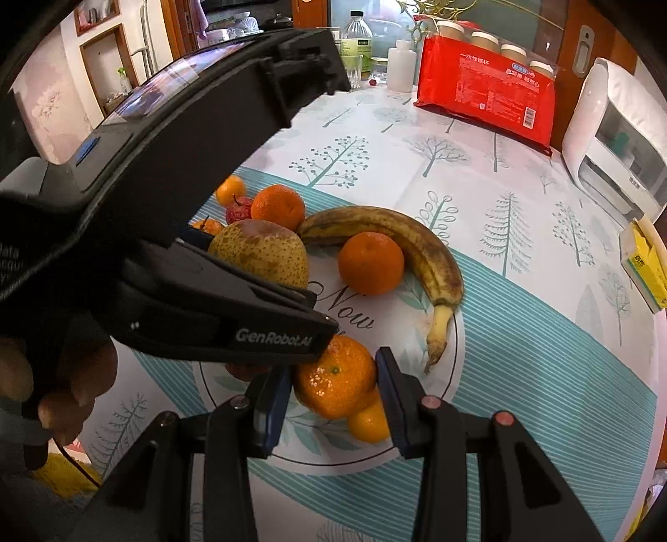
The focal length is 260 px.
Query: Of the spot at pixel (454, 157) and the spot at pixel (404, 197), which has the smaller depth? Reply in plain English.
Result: The nearer to the camera, of the spot at pixel (454, 157) and the spot at pixel (404, 197), is the spot at pixel (404, 197).
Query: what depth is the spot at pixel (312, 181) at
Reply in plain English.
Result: The distance from the camera to the spot at pixel (312, 181) is 255 mm.
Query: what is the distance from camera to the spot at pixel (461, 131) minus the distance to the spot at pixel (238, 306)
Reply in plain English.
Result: Measured from the camera, the spot at pixel (461, 131) sits behind the spot at pixel (238, 306) by 272 mm.
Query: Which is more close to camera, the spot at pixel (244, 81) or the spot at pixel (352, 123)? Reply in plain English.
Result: Comparing the spot at pixel (244, 81) with the spot at pixel (352, 123), the nearer to the camera is the spot at pixel (244, 81).
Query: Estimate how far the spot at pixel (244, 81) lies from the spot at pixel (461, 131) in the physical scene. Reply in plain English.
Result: Between the spot at pixel (461, 131) and the spot at pixel (244, 81), the distance is 431 mm.
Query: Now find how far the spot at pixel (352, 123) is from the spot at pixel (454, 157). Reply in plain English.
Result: The real-world distance between the spot at pixel (454, 157) and the spot at pixel (352, 123) is approximately 159 mm.
